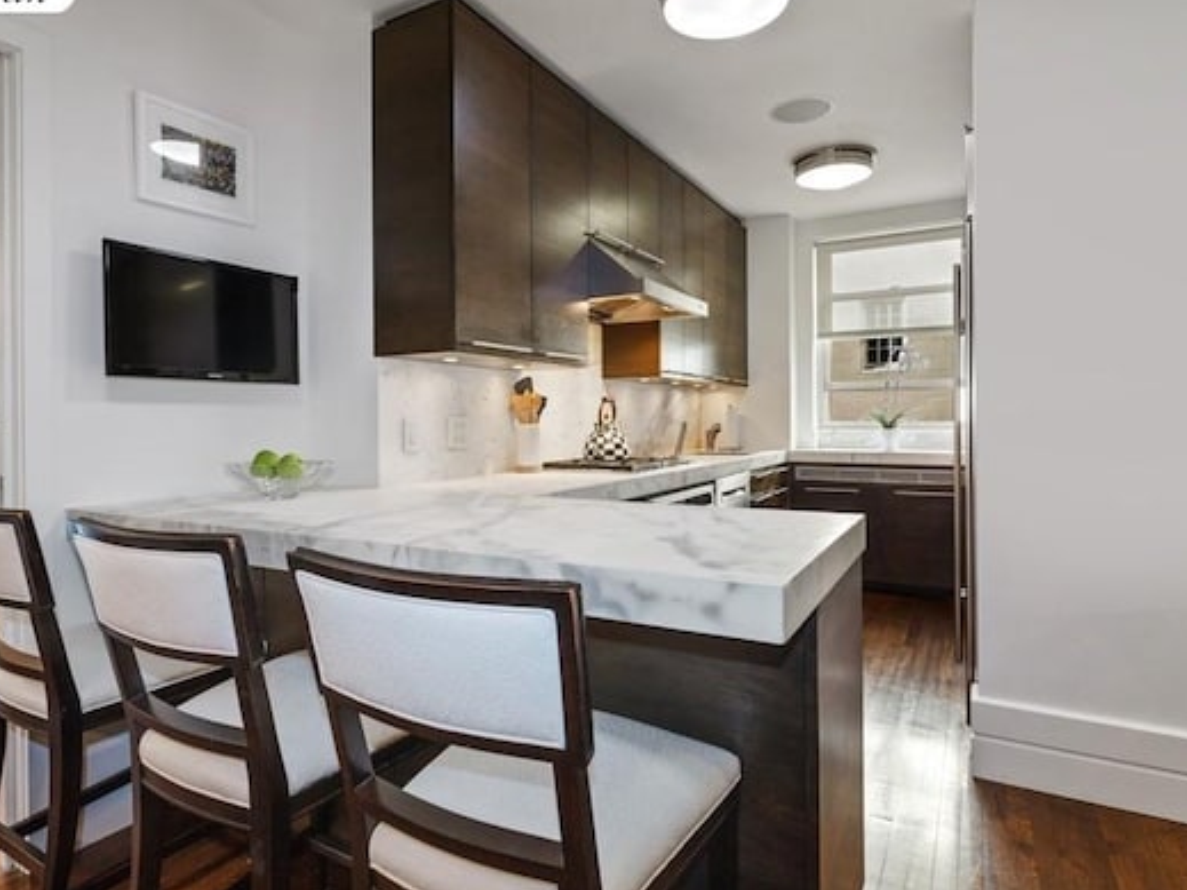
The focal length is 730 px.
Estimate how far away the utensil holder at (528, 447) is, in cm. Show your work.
Edge pixels: (527, 423), (528, 471)
Physical size: about 21.4 cm
Size in the image = sqrt((528 - 527)^2 + (471 - 423)^2) = 48 px
Depth = focal length * physical size / size in the image = 730 * 21.4 / 48 = 325.5 cm
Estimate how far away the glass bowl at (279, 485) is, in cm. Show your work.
Edge pixels: (229, 474), (332, 471)
Physical size: about 30.6 cm
Size in the image = sqrt((332 - 229)^2 + (474 - 471)^2) = 103 px
Depth = focal length * physical size / size in the image = 730 * 30.6 / 103 = 216.9 cm
